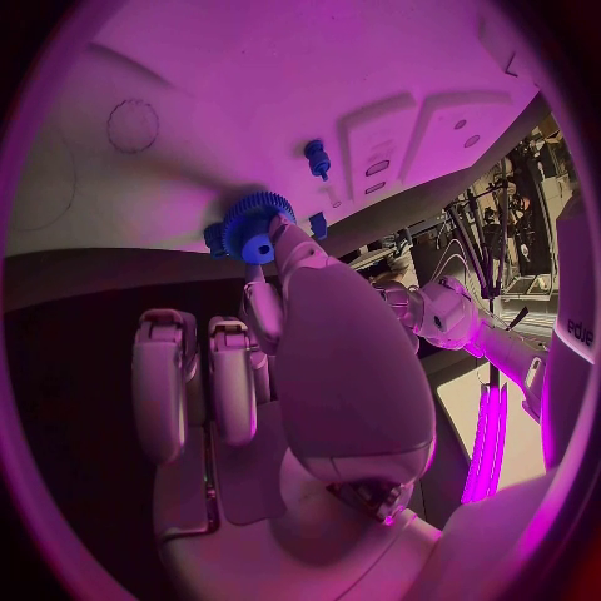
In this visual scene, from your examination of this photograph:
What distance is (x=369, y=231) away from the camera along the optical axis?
0.37 meters

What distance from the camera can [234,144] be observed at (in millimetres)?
71

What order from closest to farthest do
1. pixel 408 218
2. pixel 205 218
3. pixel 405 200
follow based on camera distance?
1. pixel 205 218
2. pixel 405 200
3. pixel 408 218

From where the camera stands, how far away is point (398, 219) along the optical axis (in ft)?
1.18

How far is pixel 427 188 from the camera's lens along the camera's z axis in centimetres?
21.9

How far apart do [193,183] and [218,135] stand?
3.1 cm

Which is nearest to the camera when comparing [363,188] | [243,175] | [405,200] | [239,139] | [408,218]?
[239,139]

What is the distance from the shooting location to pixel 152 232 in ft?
0.32

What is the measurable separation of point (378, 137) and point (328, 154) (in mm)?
37

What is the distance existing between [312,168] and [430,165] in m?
0.16

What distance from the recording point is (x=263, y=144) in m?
0.08

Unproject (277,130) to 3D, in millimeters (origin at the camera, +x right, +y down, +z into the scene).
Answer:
(-10, -73, 74)

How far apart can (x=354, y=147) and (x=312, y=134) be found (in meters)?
0.03

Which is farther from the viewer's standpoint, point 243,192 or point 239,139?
point 243,192

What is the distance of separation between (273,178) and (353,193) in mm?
92

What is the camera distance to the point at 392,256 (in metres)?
1.49

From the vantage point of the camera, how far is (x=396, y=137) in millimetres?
87

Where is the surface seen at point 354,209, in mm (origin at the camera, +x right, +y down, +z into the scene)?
(85, -103, 220)

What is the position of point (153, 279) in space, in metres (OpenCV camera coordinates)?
(-0.185, -0.021, 0.174)

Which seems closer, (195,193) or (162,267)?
(195,193)

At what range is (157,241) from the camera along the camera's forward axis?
10.8 cm

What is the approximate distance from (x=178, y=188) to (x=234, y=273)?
0.24 meters

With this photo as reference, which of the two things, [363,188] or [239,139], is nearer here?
[239,139]
